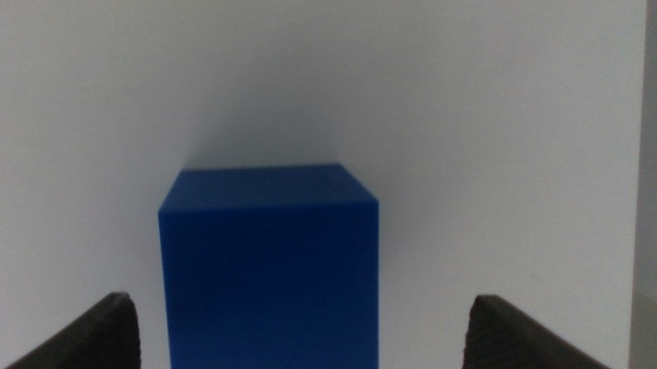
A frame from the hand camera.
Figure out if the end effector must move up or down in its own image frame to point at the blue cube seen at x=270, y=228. up
